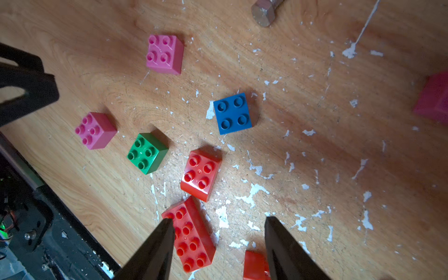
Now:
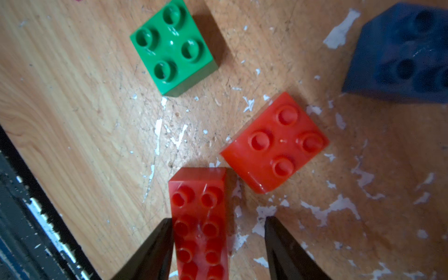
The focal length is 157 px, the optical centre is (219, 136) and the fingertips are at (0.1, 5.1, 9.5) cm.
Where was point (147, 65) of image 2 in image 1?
[135, 165]
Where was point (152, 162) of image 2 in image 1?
[156, 209]
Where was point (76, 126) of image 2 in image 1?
[115, 206]
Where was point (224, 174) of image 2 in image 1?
[191, 200]
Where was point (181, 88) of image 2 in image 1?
[154, 167]
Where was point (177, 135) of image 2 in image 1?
[163, 189]
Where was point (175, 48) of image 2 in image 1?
[143, 154]
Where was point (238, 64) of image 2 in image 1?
[176, 143]
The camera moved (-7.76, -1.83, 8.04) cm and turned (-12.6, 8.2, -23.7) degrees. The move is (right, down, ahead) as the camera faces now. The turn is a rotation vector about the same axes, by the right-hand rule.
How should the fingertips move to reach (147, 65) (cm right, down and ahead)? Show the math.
Match in image 1: (135, 165)
Lens distortion: small
Without the rotation = (135, 165) rotated by (12.6, -8.2, 23.7) degrees = (105, 87)
Parallax in x = 105 - 147 = -42 px
Pixels from centre = 105 - 219 = -114 px
Depth = (focal length · move right - pixels from centre · move ahead) / parallax = (157 · (-7.76) - (-114) · 8.04) / (-42) = (-1218.32 - (-916.56)) / (-42) = -301.76 / (-42) = 7.2 cm
Right of the camera ≈ -3.3 cm
Down from the camera ≈ -3.0 cm
Offset = (right, down, depth) - fingertips = (-3.3, -3.0, 7.2) - (0.1, 5.1, 9.5) = (-3.4, -8.1, -2.3) cm
Would the fingertips close on that exact spot? no
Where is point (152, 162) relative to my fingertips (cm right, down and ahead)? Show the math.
Match in image 1: (156, 209)
Lens distortion: small
Without the rotation = (156, 209) rotated by (12.6, -8.2, 23.7) degrees = (115, 139)
Parallax in x = 115 - 152 = -37 px
Pixels from centre = 115 - 219 = -104 px
Depth = (focal length · move right - pixels from centre · move ahead) / parallax = (157 · (-7.76) - (-104) · 8.04) / (-37) = (-1218.32 - (-836.16)) / (-37) = -382.16 / (-37) = 10.3 cm
Right of the camera = (x - centre x) · depth / focal length = (152 - 219) · 10.3 / 157 = -4.4 cm
Down from the camera = (y - centre y) · depth / focal length = (162 - 136) · 10.3 / 157 = 1.7 cm
Offset = (right, down, depth) - fingertips = (-4.4, 1.7, 10.3) - (0.1, 5.1, 9.5) = (-4.5, -3.4, 0.8) cm
Would the fingertips close on that exact spot? no
